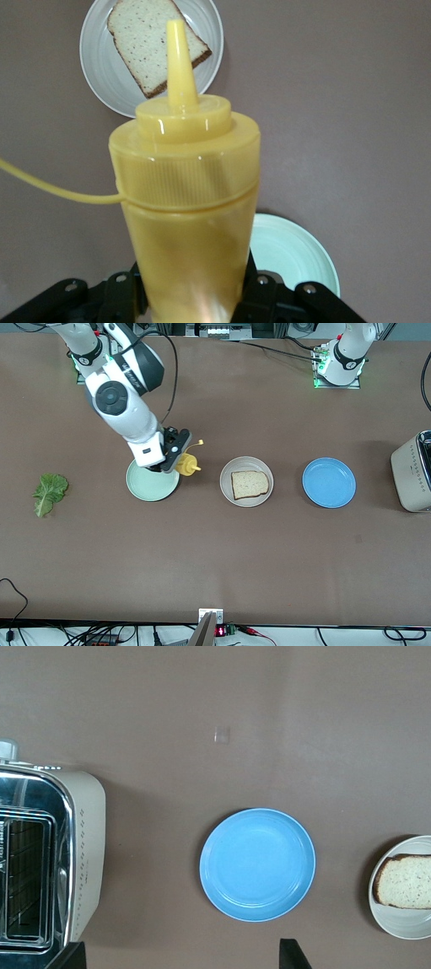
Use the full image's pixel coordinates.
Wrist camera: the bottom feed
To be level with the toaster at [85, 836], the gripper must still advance 24 cm.
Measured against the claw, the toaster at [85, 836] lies left.
